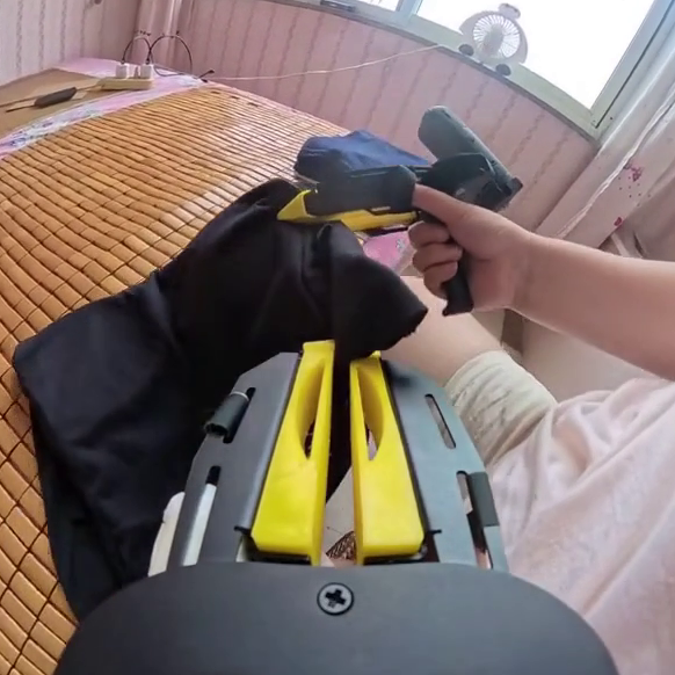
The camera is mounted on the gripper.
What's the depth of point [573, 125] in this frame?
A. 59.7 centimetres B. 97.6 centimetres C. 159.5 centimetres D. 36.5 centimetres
B
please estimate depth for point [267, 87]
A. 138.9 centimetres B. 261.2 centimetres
A
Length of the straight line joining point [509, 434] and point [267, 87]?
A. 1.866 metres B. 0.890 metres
A
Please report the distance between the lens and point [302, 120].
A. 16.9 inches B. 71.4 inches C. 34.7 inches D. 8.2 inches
C
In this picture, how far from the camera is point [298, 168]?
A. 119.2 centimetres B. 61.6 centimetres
B
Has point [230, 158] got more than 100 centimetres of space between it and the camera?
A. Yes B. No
B
